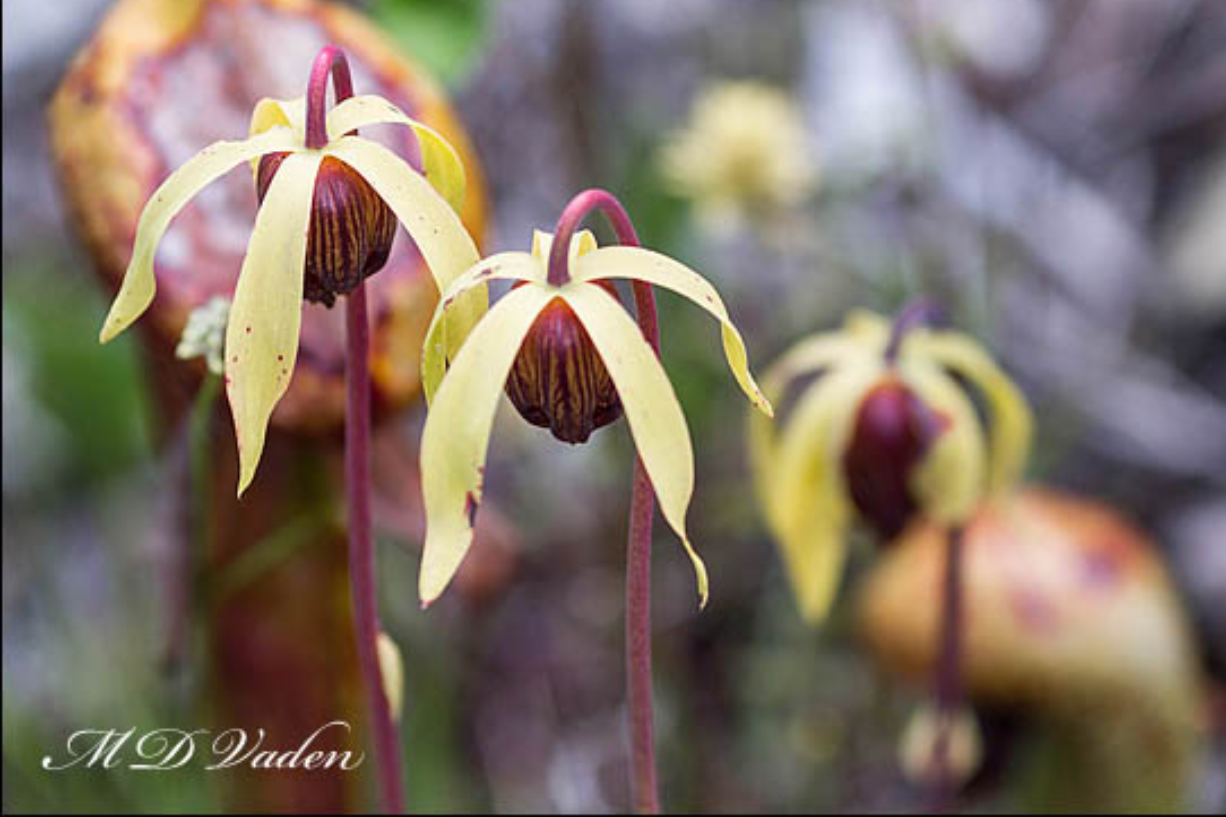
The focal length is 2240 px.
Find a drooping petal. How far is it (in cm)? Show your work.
Pixel: (270, 306)
Opposite edges: (238, 492), (297, 152)
Apparent size = sqrt((297 - 238)**2 + (492 - 152)**2) = 345 px
Real size ~ 4.3 cm
Depth = focal length * real size / apparent size = 2240 * 4.3 / 345 = 27.9 cm
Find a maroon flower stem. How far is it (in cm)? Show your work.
Pixel: (360, 460)
Opposite edges: (326, 53), (394, 813)
Apparent size = sqrt((394 - 326)**2 + (813 - 53)**2) = 763 px
Real size ~ 10.5 cm
Depth = focal length * real size / apparent size = 2240 * 10.5 / 763 = 30.8 cm
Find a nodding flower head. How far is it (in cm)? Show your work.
Pixel: (308, 234)
Opposite edges: (109, 338), (412, 121)
Apparent size = sqrt((412 - 109)**2 + (338 - 121)**2) = 373 px
Real size ~ 4.7 cm
Depth = focal length * real size / apparent size = 2240 * 4.7 / 373 = 28.2 cm
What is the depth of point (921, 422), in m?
0.411
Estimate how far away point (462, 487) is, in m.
0.271
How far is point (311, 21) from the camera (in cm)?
40.3
